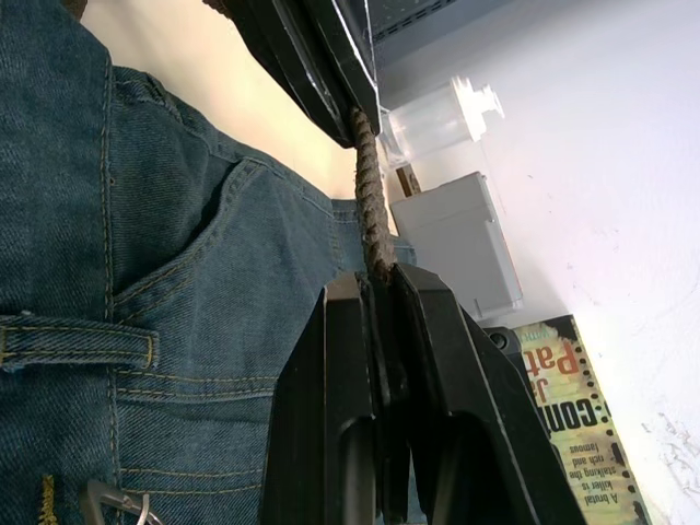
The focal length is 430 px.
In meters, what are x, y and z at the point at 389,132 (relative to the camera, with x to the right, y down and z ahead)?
(0.050, -0.161, 0.545)

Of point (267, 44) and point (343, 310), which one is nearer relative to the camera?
point (343, 310)

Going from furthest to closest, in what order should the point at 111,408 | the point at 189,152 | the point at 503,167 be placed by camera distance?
the point at 503,167 > the point at 189,152 > the point at 111,408

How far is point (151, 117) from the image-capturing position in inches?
8.02

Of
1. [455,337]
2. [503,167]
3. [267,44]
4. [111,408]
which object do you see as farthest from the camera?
[503,167]

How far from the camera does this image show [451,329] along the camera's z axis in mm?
66

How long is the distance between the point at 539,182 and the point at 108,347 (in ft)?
2.169

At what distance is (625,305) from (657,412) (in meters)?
0.134

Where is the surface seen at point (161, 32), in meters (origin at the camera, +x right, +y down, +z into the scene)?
(-0.117, -0.141, 0.263)

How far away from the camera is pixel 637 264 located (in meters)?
0.575

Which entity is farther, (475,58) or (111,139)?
(475,58)

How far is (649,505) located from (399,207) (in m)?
0.451

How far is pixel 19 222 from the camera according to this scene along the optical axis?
0.133 meters

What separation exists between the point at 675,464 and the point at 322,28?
612 mm

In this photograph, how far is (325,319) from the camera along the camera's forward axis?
0.069 m

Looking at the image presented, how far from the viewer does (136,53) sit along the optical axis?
9.36 inches

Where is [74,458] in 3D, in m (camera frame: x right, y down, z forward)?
(-0.083, 0.059, 0.128)

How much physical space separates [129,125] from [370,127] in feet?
0.422

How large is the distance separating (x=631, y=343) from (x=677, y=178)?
23.9 cm

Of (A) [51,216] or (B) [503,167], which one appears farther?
(B) [503,167]

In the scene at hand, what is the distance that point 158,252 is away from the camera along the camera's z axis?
0.184 m

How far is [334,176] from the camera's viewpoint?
0.446m

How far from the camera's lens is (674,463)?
48.9cm
